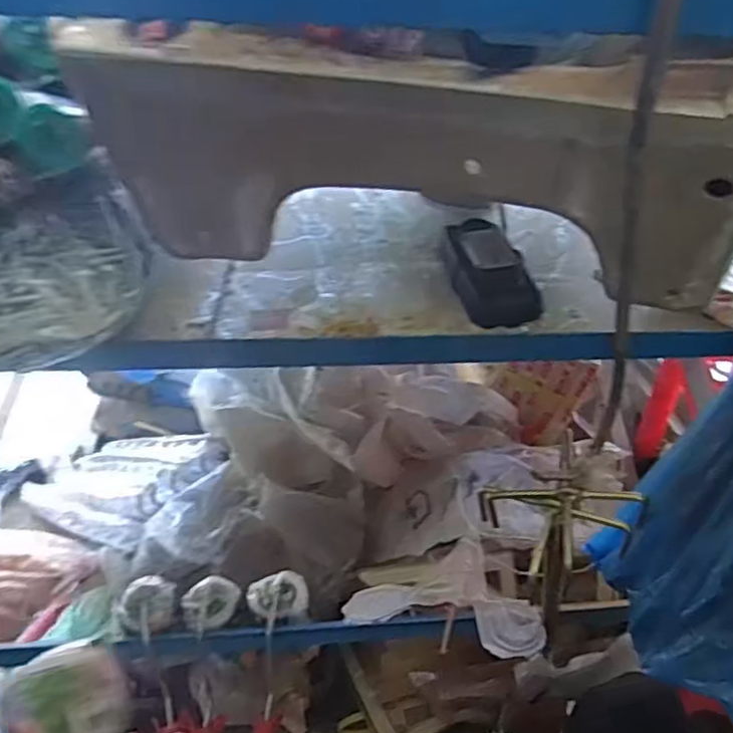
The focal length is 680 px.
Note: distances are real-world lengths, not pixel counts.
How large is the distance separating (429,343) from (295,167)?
0.138 metres

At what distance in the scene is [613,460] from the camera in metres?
0.996

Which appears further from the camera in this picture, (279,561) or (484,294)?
(279,561)

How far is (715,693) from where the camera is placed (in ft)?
1.372

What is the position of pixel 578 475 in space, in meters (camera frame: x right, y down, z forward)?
(0.147, 0.075, 0.442)

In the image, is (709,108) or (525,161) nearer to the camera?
(709,108)

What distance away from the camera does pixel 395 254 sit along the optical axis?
52.8 centimetres

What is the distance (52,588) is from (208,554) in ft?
0.713

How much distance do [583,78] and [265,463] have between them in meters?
0.748

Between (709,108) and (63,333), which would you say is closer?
(709,108)

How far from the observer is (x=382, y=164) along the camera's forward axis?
370 millimetres

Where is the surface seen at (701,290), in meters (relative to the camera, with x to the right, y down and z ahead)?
(0.198, -0.045, 0.376)

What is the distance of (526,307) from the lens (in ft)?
1.473

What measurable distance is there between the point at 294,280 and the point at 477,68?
0.723 feet

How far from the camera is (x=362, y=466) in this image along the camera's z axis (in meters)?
0.930

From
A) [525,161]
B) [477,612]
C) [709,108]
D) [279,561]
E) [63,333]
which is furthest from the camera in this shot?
[279,561]

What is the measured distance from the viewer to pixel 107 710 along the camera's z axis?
0.400 meters

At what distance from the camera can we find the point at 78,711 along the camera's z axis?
0.391m

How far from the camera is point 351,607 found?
0.761 m

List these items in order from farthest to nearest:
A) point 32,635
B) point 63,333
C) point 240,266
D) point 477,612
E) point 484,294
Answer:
point 32,635 → point 477,612 → point 240,266 → point 484,294 → point 63,333

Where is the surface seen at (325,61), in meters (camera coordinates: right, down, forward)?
(-0.013, -0.137, 0.343)

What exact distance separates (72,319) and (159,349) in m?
0.067

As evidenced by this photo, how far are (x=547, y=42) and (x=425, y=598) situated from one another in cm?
59.0
